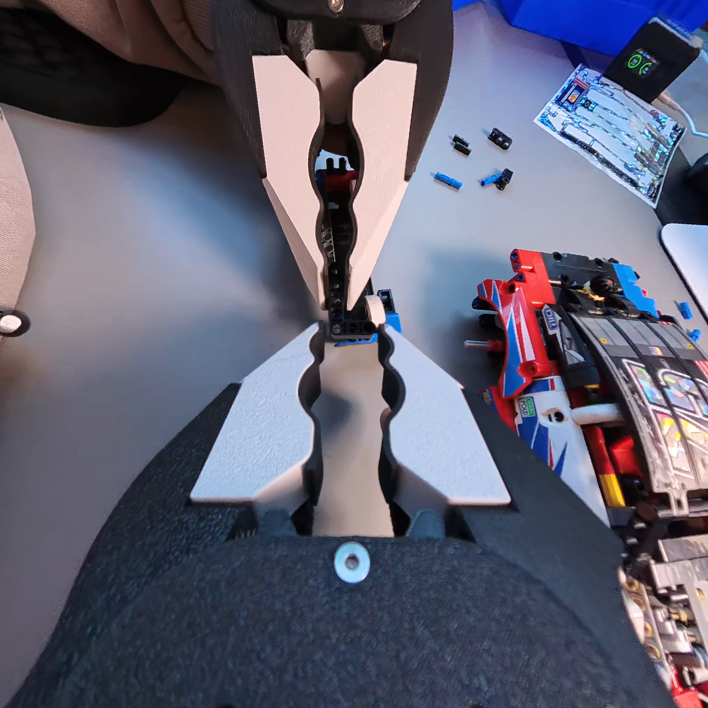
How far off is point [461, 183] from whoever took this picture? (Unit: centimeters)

25.3 centimeters.

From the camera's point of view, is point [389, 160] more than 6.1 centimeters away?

Yes.

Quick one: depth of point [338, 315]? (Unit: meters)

0.153 meters.

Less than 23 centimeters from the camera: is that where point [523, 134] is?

No.

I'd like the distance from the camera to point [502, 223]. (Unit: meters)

0.255 meters.

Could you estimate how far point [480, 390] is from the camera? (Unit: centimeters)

17.6 centimeters.

